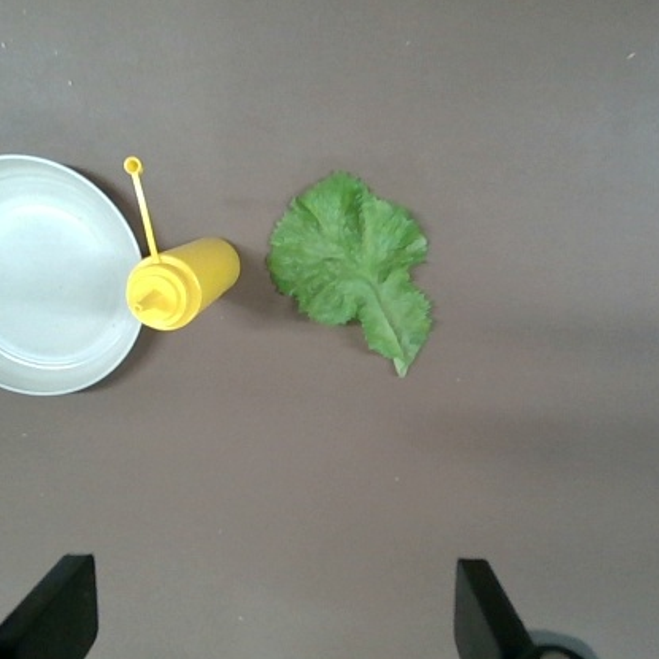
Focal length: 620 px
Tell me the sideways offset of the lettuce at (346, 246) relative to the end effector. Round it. Around 3 cm right.
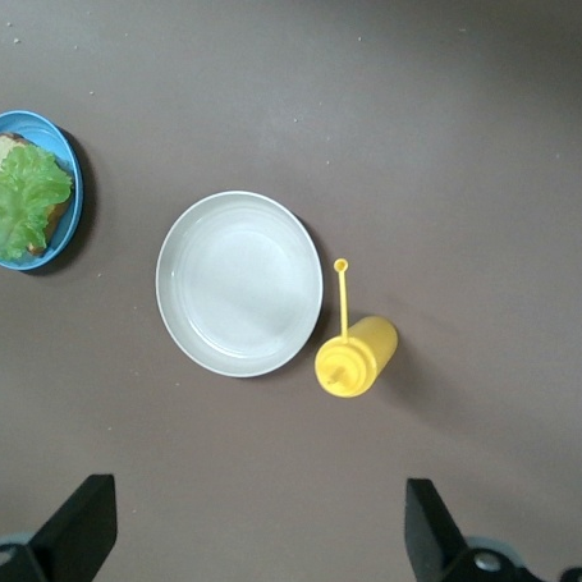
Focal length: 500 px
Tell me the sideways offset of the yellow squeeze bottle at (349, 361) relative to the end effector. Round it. Around 5 cm right.
